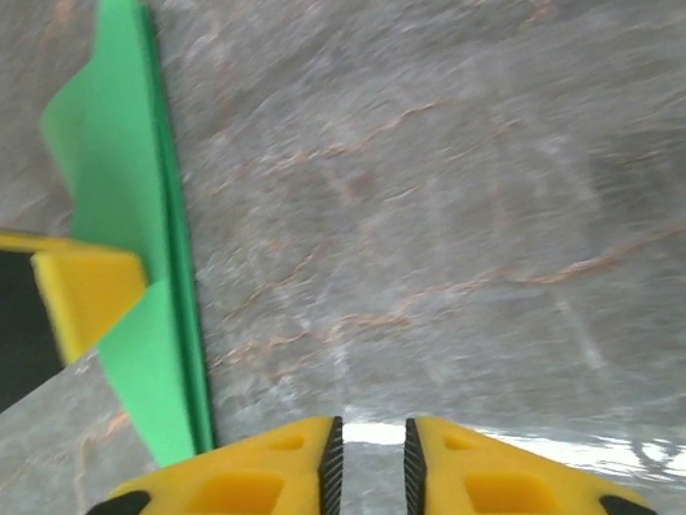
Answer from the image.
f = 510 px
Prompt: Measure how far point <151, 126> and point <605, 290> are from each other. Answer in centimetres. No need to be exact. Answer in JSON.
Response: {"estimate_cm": 16}

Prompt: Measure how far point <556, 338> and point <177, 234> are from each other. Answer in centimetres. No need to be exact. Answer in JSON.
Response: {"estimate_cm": 14}

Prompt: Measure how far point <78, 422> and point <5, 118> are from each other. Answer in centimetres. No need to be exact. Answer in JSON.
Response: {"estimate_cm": 15}

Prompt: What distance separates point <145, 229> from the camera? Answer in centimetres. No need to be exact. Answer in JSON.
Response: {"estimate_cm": 19}

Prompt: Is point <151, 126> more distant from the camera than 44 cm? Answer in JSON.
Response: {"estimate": false}

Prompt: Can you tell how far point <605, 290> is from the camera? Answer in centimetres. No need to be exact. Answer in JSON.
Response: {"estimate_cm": 12}

